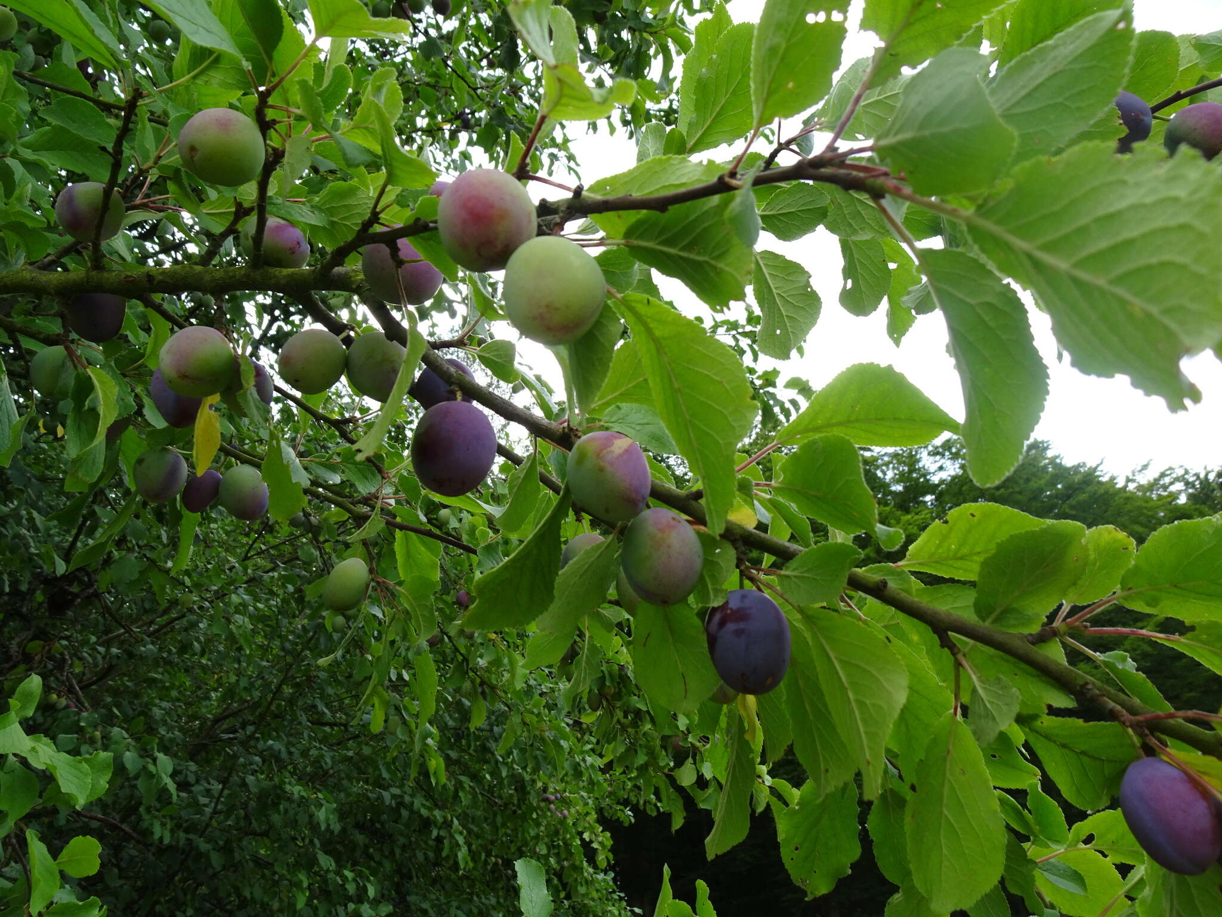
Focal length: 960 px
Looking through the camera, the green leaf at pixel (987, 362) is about 0.288 m away.
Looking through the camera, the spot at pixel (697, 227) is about 0.306 m away.
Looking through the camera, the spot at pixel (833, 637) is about 0.373 m away.
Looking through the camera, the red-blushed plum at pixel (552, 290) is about 0.292 m away.
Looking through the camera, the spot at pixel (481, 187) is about 0.306 m away.
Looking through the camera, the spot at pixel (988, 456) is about 0.302 m away.
